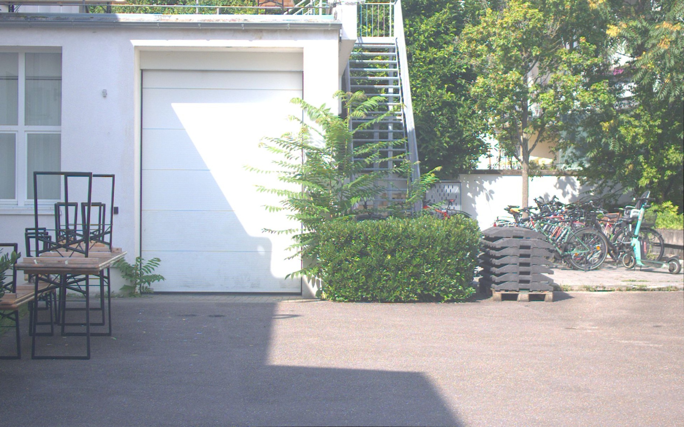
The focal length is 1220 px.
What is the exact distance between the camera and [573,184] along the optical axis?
96.2 feet

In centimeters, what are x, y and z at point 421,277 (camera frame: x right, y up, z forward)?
(107, -88, 1584)

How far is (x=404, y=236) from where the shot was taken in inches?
621

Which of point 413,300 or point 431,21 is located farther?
point 431,21

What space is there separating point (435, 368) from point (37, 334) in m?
4.22

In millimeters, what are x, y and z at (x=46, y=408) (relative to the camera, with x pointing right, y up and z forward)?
(-1919, -1299, 7995)

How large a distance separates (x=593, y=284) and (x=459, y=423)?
10.8 meters

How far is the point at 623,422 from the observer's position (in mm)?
7935

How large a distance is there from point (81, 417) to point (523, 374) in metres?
3.83

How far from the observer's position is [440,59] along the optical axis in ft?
94.5

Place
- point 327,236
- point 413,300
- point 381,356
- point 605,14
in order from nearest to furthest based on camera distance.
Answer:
1. point 381,356
2. point 413,300
3. point 327,236
4. point 605,14

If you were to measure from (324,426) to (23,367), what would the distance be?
333cm

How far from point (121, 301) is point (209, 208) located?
8.03ft

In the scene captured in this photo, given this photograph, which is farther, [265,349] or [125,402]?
[265,349]

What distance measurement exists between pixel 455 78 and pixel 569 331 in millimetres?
15787

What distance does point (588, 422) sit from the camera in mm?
7927

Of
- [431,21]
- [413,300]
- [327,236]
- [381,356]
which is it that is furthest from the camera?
[431,21]

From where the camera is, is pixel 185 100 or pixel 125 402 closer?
pixel 125 402

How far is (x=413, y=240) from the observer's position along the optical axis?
623 inches

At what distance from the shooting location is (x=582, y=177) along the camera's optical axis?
29.3m

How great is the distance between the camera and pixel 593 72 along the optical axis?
2567 cm

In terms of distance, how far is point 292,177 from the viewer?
60.5 feet

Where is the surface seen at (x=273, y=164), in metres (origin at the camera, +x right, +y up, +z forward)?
(-1.01, 0.67, 18.47)
